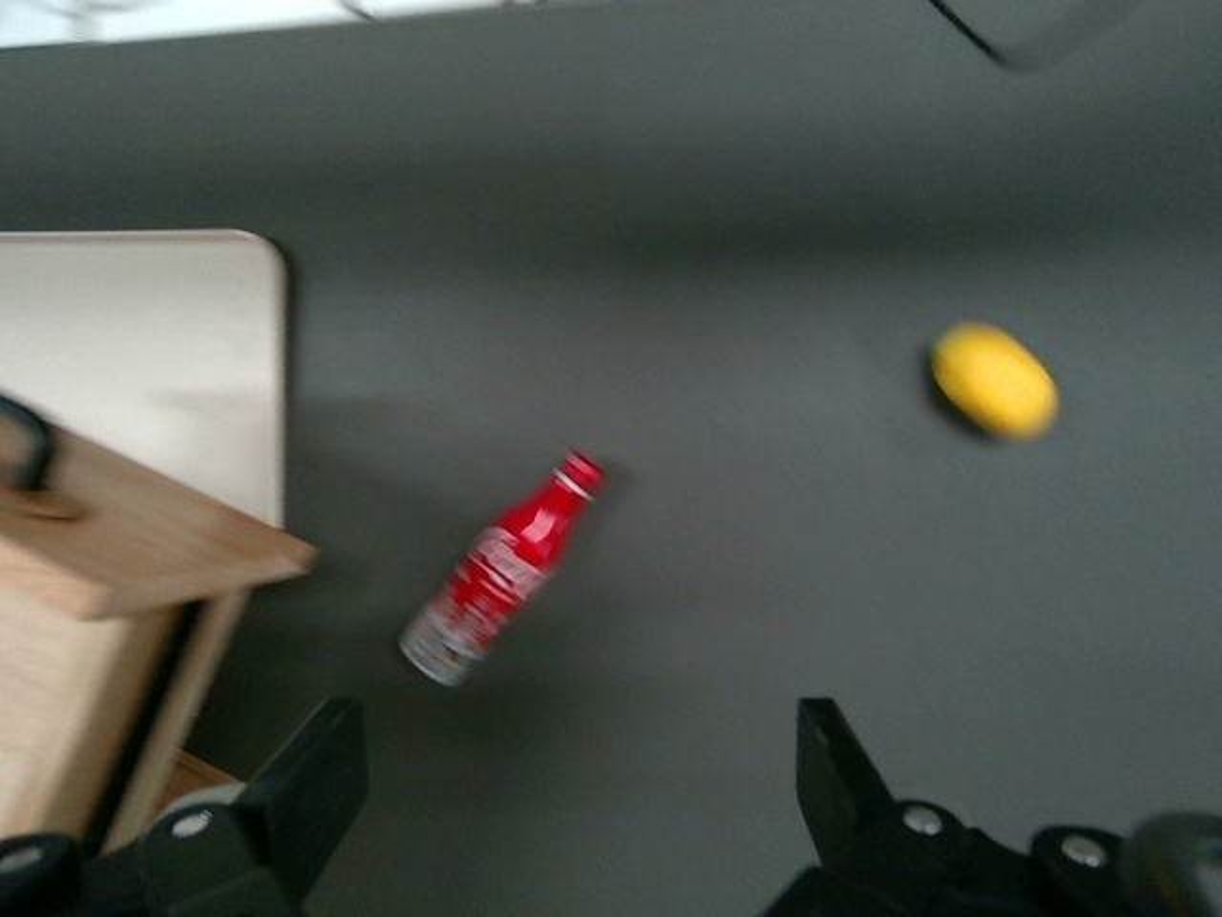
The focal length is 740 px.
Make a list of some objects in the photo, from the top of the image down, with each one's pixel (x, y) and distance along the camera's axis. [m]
1. white board: [165, 350], 0.569 m
2. yellow lemon: [982, 369], 0.485 m
3. red coca-cola bottle: [524, 547], 0.525 m

